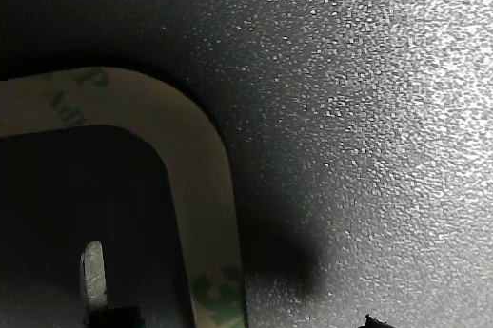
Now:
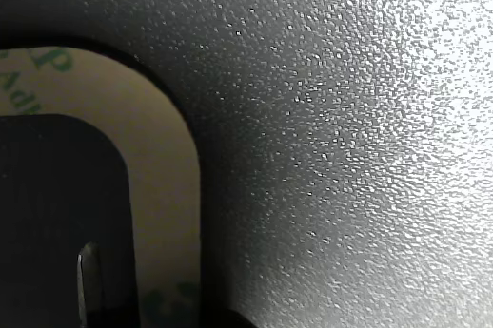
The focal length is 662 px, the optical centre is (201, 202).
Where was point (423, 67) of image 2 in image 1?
[435, 83]
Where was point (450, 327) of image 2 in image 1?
[472, 318]
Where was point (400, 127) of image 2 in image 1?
[419, 137]
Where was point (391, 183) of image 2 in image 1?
[414, 186]
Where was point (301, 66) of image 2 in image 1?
[331, 85]
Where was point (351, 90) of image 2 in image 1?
[375, 105]
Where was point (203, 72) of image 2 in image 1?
[248, 92]
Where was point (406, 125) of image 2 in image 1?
[424, 135]
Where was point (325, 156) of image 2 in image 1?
[355, 163]
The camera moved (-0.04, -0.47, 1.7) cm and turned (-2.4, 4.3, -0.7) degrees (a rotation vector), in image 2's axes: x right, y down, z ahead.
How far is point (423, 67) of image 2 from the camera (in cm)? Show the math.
Same point in image 1: (435, 83)
Lens distortion: too large to triangulate
Estimated depth: about 10.0 cm
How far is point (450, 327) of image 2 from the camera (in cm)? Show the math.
Same point in image 1: (472, 318)
Lens distortion: too large to triangulate
Estimated depth: about 13.0 cm
